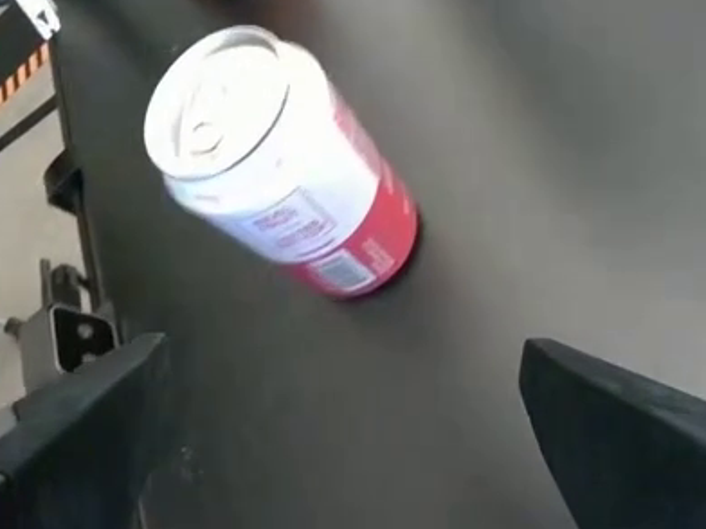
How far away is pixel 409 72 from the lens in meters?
0.308

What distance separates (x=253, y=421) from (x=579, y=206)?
6.91 inches

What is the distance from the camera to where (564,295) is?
9.56 inches

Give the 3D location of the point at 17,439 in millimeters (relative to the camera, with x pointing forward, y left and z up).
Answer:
(61, 37, -19)

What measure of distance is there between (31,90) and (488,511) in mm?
2222

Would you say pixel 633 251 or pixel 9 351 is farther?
pixel 9 351

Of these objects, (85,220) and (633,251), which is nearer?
(633,251)

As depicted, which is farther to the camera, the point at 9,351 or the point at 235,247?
the point at 9,351

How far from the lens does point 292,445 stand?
26.6 centimetres

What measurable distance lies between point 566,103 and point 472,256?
0.266ft

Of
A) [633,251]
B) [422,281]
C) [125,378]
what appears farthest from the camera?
[422,281]

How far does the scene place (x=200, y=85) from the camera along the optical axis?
0.620ft

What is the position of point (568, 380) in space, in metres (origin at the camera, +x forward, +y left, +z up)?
(0.094, -0.033, -0.018)

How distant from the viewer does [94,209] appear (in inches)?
14.67

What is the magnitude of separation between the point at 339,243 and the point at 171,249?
0.152m

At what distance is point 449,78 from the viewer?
0.978 ft

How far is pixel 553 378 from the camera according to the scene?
0.099m

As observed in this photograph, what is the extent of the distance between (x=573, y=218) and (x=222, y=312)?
0.576 ft

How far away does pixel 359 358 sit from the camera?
0.268 metres

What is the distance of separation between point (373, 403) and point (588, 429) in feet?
0.571

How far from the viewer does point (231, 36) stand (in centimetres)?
19.2

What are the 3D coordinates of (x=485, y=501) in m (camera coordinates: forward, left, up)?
(0.229, -0.050, -0.090)

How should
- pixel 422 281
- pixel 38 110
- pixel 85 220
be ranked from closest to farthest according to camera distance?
1. pixel 422 281
2. pixel 85 220
3. pixel 38 110
